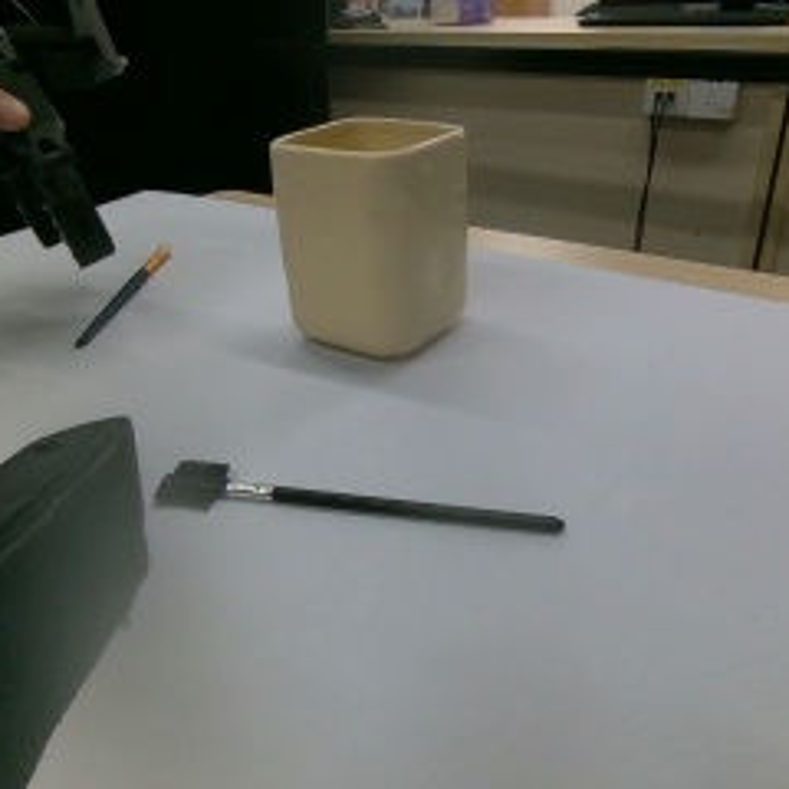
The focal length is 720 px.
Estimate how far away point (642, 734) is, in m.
0.20
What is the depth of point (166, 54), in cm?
126.8
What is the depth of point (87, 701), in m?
0.21
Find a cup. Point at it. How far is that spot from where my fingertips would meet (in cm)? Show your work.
Where the fingertips would meet: at (479, 433), depth ≈ 11.2 cm
Cup: at (369, 172), depth ≈ 33.0 cm
Forward = object depth - fingertip depth = 33.0 - 11.2 = 21.8 cm
Right of the fingertips ≈ -3.3 cm
Down from the fingertips ≈ -10.8 cm
Total distance = √(forward² + right² + down²) = √(21.8² + (-3.3)² + (-10.8)²) = 24.6 cm
